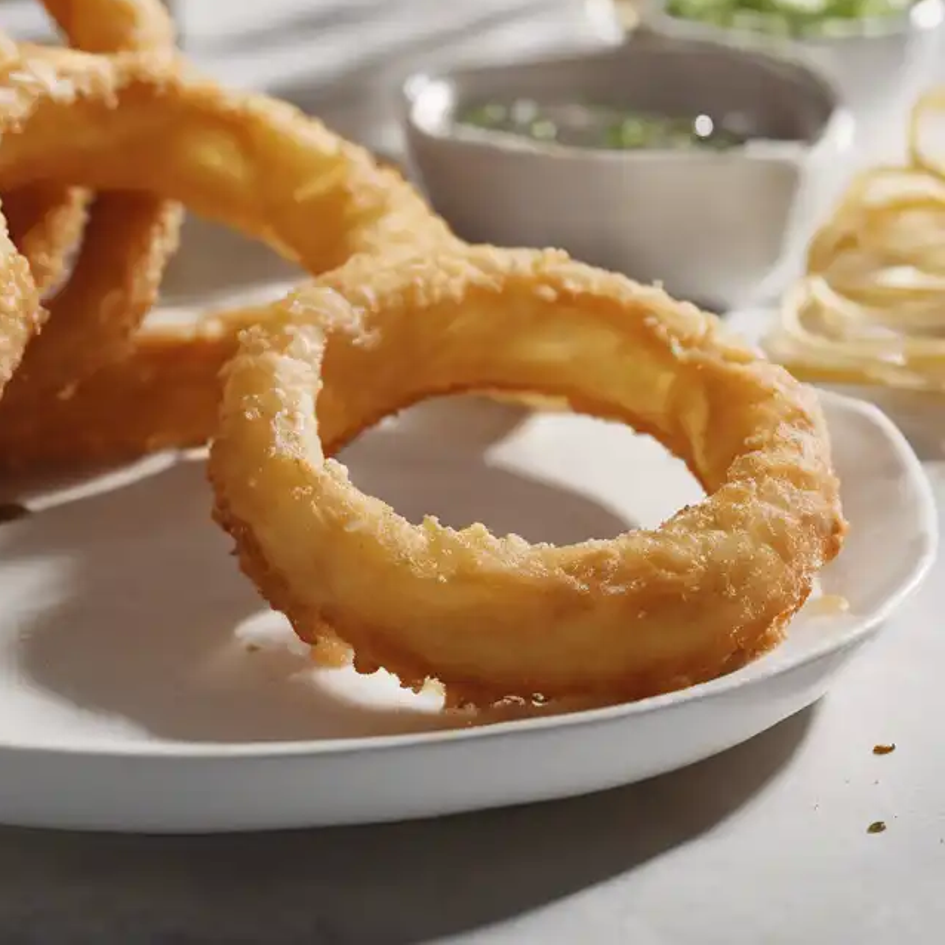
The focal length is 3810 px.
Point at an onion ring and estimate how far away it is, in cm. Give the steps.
Location: (517, 581)
Opposite edges: (222, 427), (840, 536)
Apparent span = √((840 − 222)² + (536 − 427)²) = 628 px
Actual span ≈ 9.4 cm
Distance from the camera = focal length × actual span ÷ apparent span = 3810 × 9.4 ÷ 628 = 57.0 cm
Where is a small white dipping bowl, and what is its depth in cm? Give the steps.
Location: (637, 188)
Opposite edges: (406, 142), (834, 177)
Apparent span = √((834 − 406)² + (177 − 142)²) = 429 px
Actual span ≈ 8.1 cm
Distance from the camera = focal length × actual span ÷ apparent span = 3810 × 8.1 ÷ 429 = 71.9 cm
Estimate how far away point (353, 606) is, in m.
0.556
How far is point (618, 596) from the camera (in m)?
0.547
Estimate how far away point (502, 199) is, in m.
0.719
